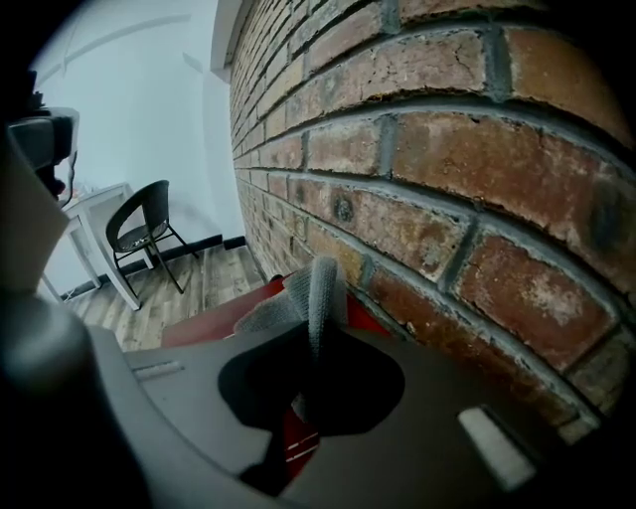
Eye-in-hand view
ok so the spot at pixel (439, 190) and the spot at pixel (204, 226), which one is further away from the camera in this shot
the spot at pixel (204, 226)
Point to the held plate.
no held plate in view
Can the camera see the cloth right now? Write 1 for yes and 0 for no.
1
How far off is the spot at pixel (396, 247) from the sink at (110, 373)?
no sink visible
